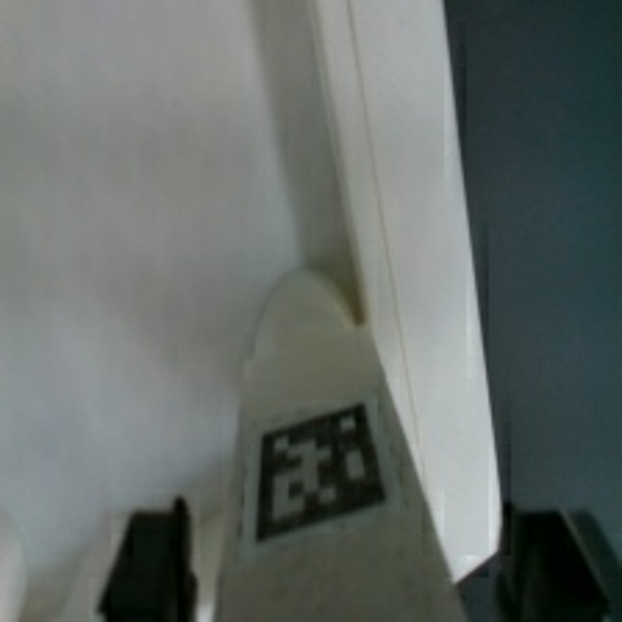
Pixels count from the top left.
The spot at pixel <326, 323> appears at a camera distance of 11.5cm.
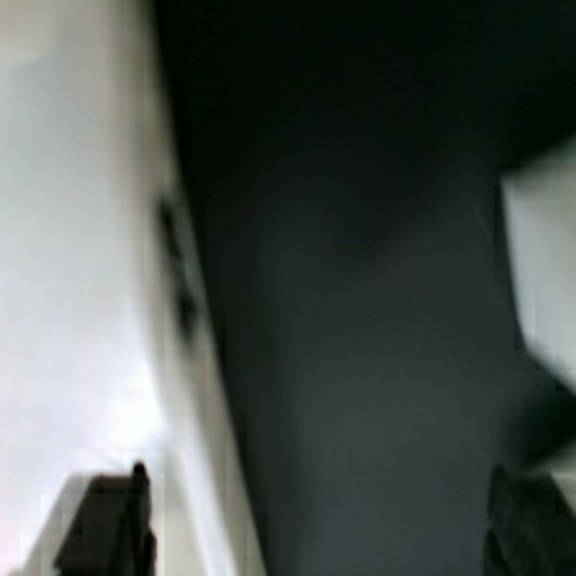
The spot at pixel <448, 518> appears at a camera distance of 14.0cm.
